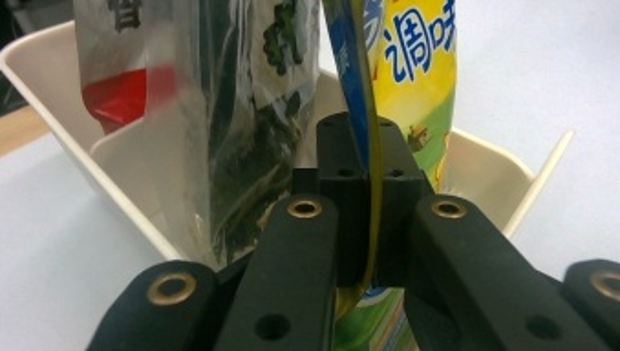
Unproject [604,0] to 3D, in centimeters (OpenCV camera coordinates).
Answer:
(32.4, -19.2, 41.4)

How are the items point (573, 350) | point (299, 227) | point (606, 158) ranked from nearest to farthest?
point (573, 350) < point (299, 227) < point (606, 158)

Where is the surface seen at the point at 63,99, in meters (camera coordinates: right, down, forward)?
(-0.130, -0.040, 0.214)

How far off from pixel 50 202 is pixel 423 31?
0.804 ft

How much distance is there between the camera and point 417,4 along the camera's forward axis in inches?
4.57

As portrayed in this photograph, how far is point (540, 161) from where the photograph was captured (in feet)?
0.80

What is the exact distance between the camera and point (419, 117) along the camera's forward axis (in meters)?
0.12

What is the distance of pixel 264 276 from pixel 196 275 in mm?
11

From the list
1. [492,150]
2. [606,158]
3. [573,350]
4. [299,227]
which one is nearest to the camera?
[573,350]

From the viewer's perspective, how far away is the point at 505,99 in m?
0.29

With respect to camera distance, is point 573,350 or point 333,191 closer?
point 573,350

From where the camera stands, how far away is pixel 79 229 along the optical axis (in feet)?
0.77

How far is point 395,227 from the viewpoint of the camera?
85 millimetres

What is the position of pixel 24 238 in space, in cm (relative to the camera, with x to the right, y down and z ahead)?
(-16.2, 3.6, 23.3)

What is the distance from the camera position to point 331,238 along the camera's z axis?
0.228ft

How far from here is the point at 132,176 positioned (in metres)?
0.20

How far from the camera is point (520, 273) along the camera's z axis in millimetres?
60

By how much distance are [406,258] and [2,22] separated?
1683mm

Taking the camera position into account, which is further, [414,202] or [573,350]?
[414,202]

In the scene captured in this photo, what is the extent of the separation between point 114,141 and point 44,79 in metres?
0.06

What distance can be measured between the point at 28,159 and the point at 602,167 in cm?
38.2

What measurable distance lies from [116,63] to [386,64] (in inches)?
5.36

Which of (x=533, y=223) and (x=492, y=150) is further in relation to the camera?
(x=533, y=223)
